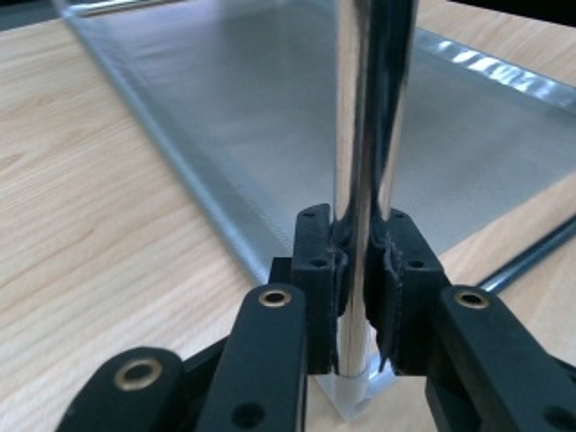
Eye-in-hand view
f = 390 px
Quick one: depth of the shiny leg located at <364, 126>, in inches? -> About 2.7 inches from the camera.
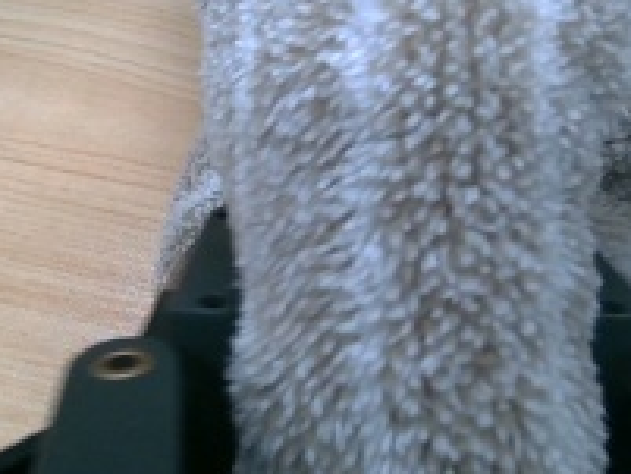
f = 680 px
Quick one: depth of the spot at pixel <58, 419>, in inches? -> About 2.4 inches from the camera.
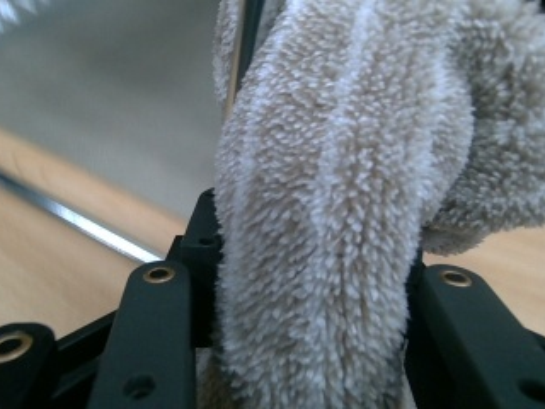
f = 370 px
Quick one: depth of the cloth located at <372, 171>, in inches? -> About 2.7 inches from the camera.
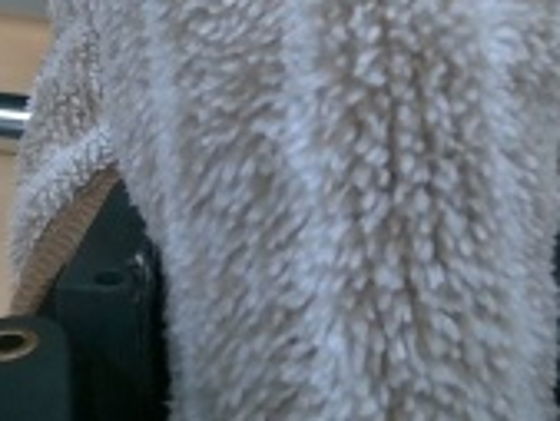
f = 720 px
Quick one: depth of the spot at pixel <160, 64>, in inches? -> About 2.9 inches from the camera.
